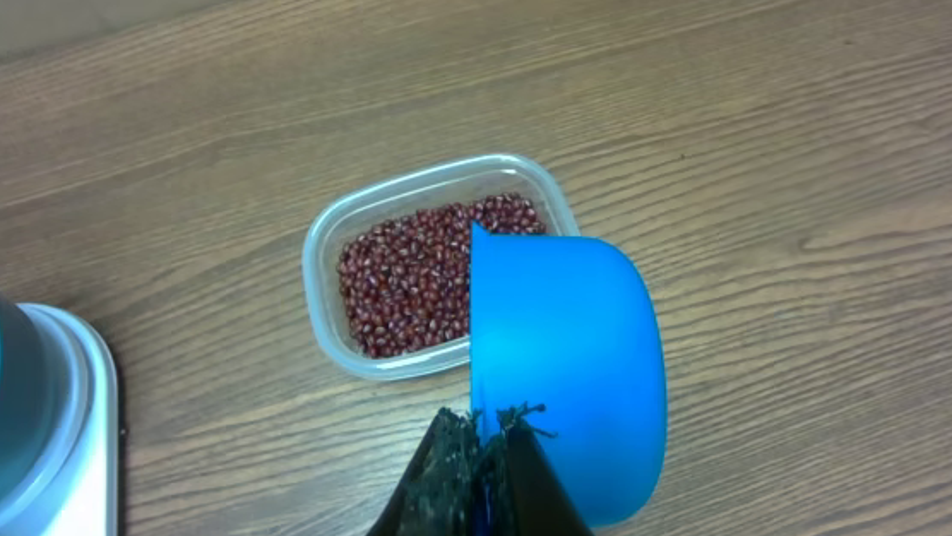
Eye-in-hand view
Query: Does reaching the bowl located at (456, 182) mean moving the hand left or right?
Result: Left, no doubt.
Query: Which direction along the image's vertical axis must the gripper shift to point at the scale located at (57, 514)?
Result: Direction: down.
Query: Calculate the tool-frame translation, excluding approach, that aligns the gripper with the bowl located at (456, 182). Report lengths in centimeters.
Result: It's 2.6 centimeters to the left and 4.2 centimeters down.
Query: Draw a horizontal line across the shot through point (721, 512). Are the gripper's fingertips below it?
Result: No.
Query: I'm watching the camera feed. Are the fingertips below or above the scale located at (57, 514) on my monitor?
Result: In the photo, the fingertips are above the scale located at (57, 514).
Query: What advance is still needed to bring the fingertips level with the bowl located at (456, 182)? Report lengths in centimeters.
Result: Estimated 26.3 centimeters.
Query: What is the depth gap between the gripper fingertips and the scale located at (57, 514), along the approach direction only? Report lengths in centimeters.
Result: Something like 15.1 centimeters.
